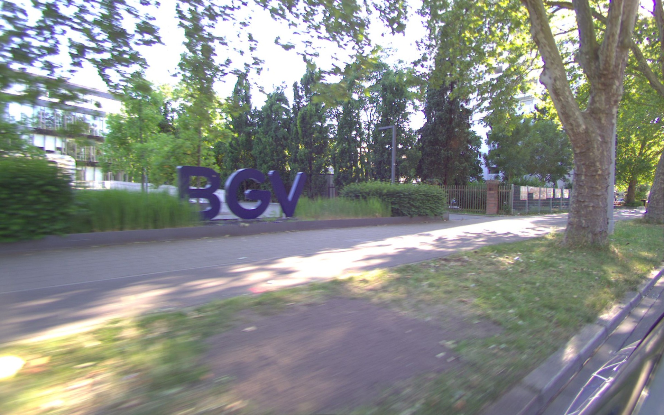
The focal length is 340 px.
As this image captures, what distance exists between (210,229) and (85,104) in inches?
154

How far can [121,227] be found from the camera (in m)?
7.94

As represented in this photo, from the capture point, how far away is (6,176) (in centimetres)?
656

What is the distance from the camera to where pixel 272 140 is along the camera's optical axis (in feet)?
95.3

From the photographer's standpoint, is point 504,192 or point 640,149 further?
point 640,149

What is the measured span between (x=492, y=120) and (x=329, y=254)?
17959 millimetres

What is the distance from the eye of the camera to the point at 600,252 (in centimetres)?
755

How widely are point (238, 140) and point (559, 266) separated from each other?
31.3 metres

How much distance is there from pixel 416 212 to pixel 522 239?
19.1 ft

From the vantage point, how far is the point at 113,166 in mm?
20540

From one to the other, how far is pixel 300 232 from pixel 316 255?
3.39m

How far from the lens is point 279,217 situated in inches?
470

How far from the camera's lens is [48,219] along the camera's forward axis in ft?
22.6

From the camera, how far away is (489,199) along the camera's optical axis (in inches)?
884

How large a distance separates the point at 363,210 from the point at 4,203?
33.4 feet

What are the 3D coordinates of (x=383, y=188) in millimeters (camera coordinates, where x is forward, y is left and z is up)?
(14696, -2401, 600)

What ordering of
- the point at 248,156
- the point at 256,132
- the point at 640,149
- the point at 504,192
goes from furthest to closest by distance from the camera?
the point at 640,149 → the point at 248,156 → the point at 256,132 → the point at 504,192

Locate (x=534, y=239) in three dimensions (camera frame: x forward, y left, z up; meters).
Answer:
(9.65, -5.82, -0.98)

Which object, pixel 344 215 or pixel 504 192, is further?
pixel 504 192

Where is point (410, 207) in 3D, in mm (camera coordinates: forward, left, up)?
(14652, -3533, -157)

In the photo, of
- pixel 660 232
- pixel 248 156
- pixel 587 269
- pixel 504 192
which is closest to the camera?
pixel 587 269

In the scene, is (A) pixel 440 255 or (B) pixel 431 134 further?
(B) pixel 431 134

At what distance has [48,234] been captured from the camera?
6.91 meters
